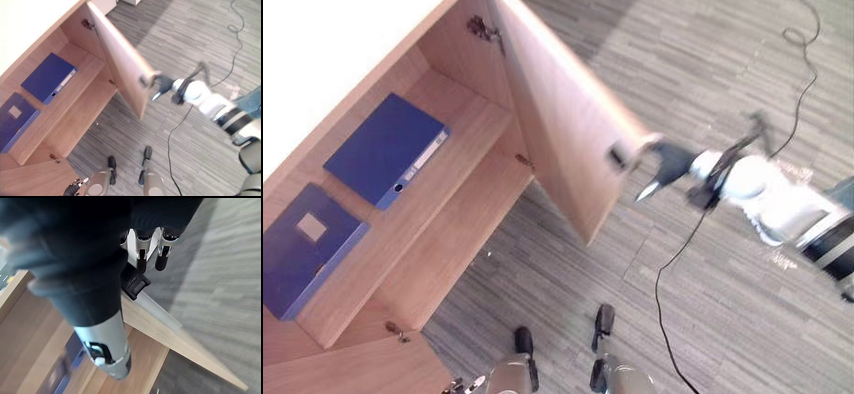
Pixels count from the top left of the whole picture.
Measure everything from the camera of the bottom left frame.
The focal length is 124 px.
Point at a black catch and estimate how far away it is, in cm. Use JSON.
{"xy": [132, 283], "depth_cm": 11.7}
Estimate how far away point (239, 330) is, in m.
0.613
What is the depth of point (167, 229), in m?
0.109
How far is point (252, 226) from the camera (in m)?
0.881
